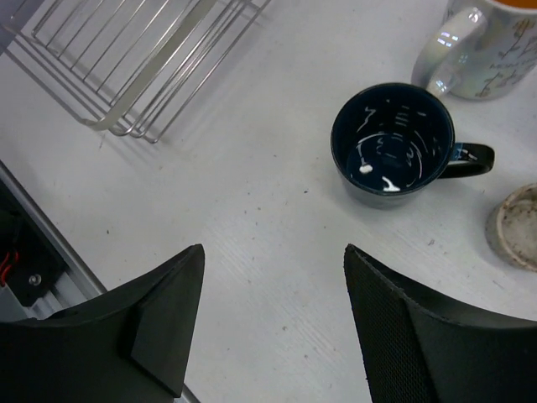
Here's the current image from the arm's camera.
(1) After a quarter turn to the left, which edge would the dish rack located at (x=123, y=63) be closer to, the top or bottom?
A: top
B: bottom
Solution: B
(2) If the goal is to get the dish rack located at (x=123, y=63) farther from the photo's vertical midline, should I tap its left or right side?
A: right
B: left
Solution: A
